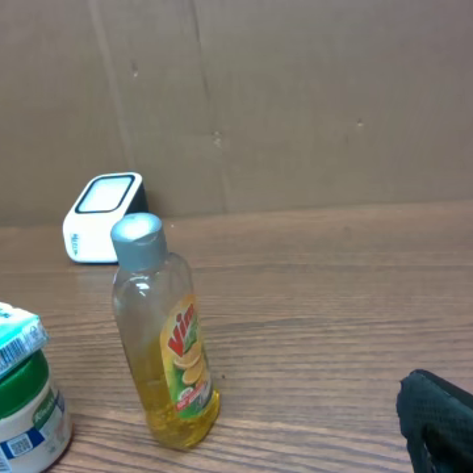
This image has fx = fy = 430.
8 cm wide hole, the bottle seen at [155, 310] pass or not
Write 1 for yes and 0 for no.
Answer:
1
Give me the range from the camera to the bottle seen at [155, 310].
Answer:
The depth is 25.4 cm.
